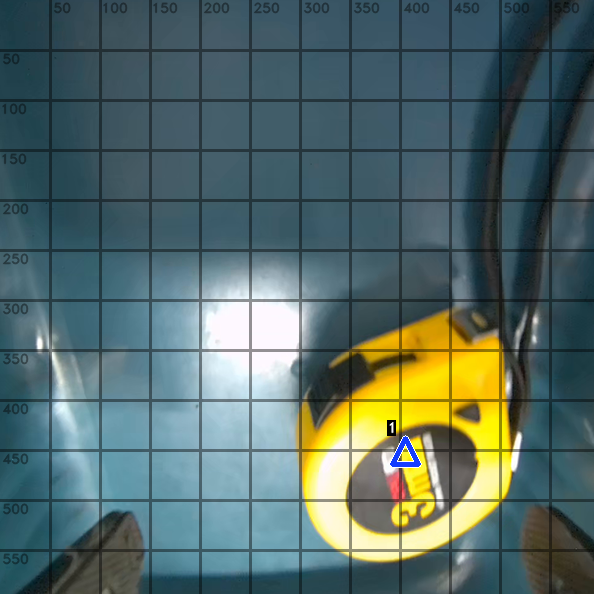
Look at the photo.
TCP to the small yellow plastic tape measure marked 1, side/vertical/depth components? 2.2 cm right / 1.2 cm up / 0.9 cm forward
